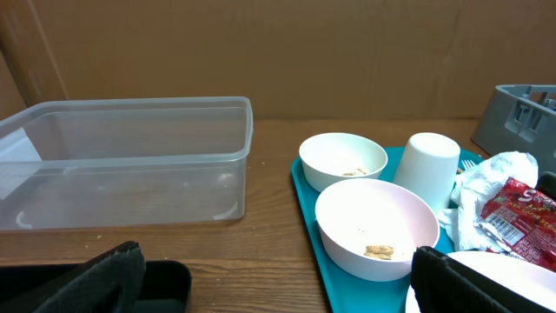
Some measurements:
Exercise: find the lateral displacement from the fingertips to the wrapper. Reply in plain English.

That's 0.239 m right.

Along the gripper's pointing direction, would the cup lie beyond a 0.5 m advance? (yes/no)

No

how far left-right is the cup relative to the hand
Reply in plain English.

My estimate is 0.167 m right.

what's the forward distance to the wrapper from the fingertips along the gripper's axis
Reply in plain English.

Close to 0.152 m.

